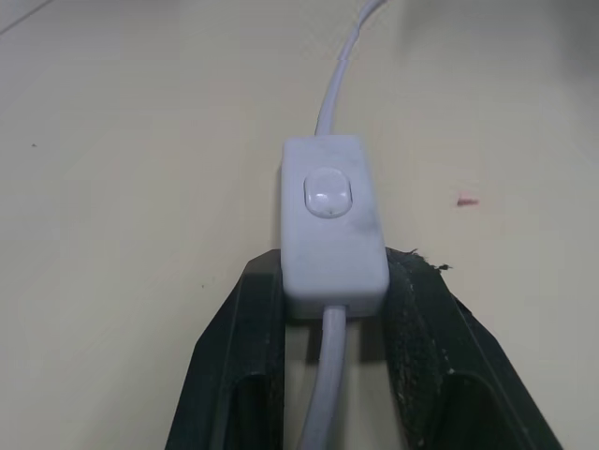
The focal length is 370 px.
<question>From the camera, how far is the switch at column 329, row 220? In mm, please. No need to be exact. Say it as you would aloud.</question>
<answer>Eighty-five millimetres.</answer>
<question>how about point column 416, row 31, is it farther than 300 millimetres from the camera</question>
<answer>Nope.</answer>
<question>At what distance from the camera does point column 302, row 365 appear? In mm, please. No need to be exact. Say it as you would aloud.</question>
<answer>Eighty-eight millimetres.</answer>
